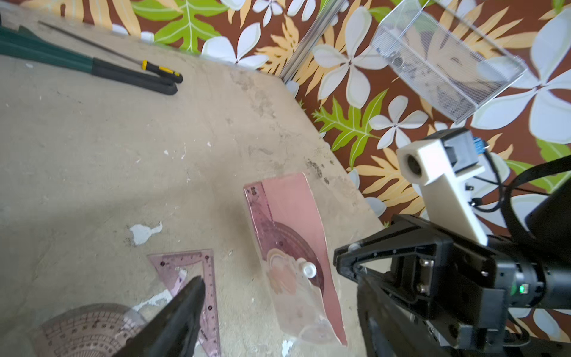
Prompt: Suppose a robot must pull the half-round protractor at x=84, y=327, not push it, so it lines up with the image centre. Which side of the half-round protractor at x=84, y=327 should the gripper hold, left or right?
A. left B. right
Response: B.

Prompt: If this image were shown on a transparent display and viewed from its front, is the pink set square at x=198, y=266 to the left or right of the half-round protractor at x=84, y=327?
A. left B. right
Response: B.

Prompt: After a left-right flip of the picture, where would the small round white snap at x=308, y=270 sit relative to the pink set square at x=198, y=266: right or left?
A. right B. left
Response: B.

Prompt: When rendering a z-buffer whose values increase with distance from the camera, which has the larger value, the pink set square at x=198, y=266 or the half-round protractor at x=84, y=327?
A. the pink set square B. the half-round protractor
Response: A.

